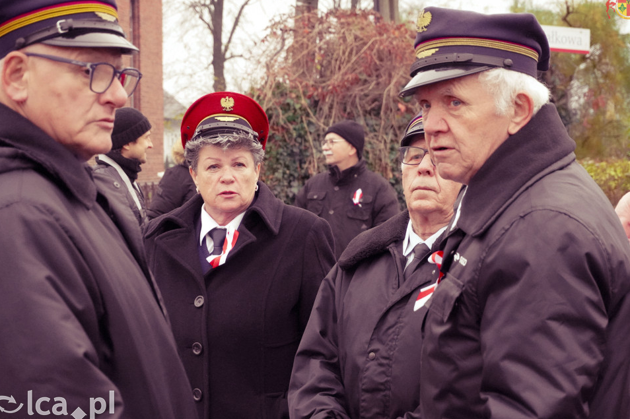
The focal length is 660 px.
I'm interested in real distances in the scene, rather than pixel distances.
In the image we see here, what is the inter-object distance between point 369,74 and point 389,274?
7.01m

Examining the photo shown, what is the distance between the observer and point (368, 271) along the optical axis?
9.26ft

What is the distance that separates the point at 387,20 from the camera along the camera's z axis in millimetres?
10409

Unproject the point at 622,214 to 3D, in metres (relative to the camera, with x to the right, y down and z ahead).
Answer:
(1.97, 0.03, 4.25)

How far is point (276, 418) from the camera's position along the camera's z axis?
3.00 m

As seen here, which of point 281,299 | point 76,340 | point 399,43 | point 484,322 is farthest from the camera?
point 399,43

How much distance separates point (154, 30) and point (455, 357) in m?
26.1

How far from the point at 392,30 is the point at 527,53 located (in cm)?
793

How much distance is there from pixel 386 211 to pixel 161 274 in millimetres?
3760

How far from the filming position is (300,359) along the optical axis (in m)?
2.83

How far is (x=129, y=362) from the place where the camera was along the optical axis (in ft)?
5.59

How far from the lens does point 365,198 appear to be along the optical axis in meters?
6.75

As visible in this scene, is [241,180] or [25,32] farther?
[241,180]

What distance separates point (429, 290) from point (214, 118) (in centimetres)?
149

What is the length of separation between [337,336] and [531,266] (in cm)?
129

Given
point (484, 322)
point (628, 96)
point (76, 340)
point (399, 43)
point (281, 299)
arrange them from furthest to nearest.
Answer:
point (628, 96)
point (399, 43)
point (281, 299)
point (484, 322)
point (76, 340)

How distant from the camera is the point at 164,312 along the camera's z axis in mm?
2029

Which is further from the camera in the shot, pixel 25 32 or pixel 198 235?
pixel 198 235

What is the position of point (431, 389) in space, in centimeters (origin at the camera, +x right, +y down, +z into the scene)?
(33, 52, 190)

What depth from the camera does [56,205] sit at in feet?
5.32

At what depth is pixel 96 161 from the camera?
555 centimetres

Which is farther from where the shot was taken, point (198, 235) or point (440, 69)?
point (198, 235)

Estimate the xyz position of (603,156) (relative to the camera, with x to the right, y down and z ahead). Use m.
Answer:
(8.73, -1.60, 20.12)
